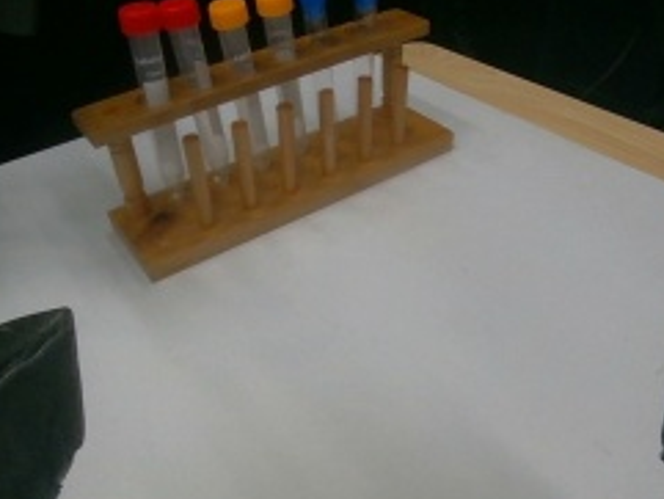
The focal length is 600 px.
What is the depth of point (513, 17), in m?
1.431
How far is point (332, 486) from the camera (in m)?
0.252
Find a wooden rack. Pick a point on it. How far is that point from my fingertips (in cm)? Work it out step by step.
Where the fingertips would meet: pixel (357, 331), depth ≈ 11.2 cm
Wooden rack: pixel (183, 221), depth ≈ 37.2 cm
Forward = object depth − fingertip depth = 37.2 − 11.2 = 26.0 cm
Right of the fingertips ≈ -8.8 cm
Down from the fingertips ≈ -5.3 cm
Distance = √(forward² + right² + down²) = √(26.0² + (-8.8)² + (-5.3)²) = 28.0 cm
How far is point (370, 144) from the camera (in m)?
0.405
